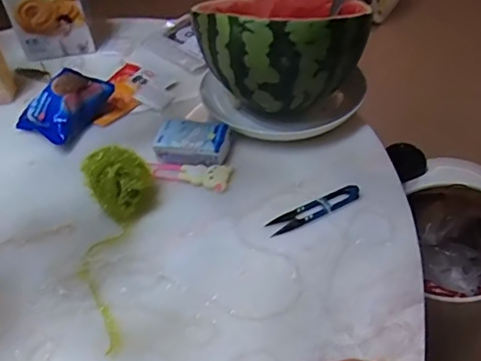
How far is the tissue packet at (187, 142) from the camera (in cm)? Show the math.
Edge pixels: (154, 139), (230, 146)
Real size ≈ 8.4 cm
Size in the image = √((230 − 154)² + (146 − 139)²) = 76 px
Focal length ≈ 530 px
Depth = focal length × real size / size in the image = 530 × 8.4 / 76 = 58.6 cm
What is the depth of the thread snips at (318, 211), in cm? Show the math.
Edge pixels: (268, 228), (358, 187)
Real size ≈ 9.8 cm
Size in the image = √((358 − 268)² + (228 − 187)²) = 99 px
Depth = focal length × real size / size in the image = 530 × 9.8 / 99 = 52.5 cm
